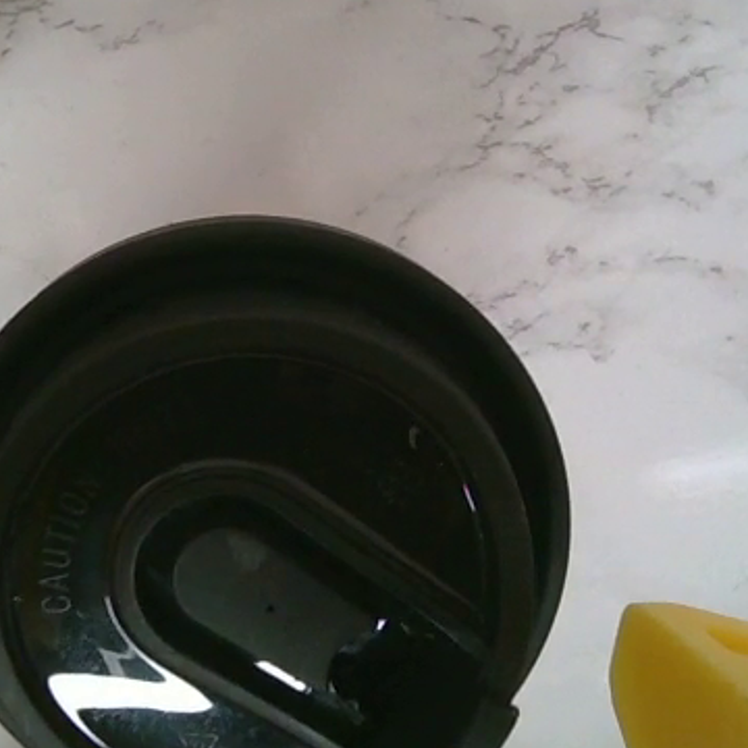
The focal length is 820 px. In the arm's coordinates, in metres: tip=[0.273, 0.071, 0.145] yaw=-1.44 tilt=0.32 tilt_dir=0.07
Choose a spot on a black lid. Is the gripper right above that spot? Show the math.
Black lid: at (250, 493)
Where the gripper would land: (272, 605)
Error right in the picture: about -0.002 m
Error up in the picture: about 0.014 m
Picture right, in the arm's axes = (cos(yaw), sin(yaw)) = (cos(-1.44), sin(-1.44)) = (0.130, -0.991)
Picture up, in the arm's axes = (-sin(yaw), cos(yaw)) = (0.991, 0.130)
Move = error right * picture right + error up * picture up = -0.002 * (0.130, -0.991) + 0.014 * (0.991, 0.130) = (0.014, 0.004) m
New position = tip + move = (0.273, 0.071) + (0.014, 0.004) = (0.287, 0.075) m
Distance to move = sqrt(0.014^2 + 0.004^2) = 0.015 m
Lined up (within 0.02 m)? 0.015 < 0.02, so yes
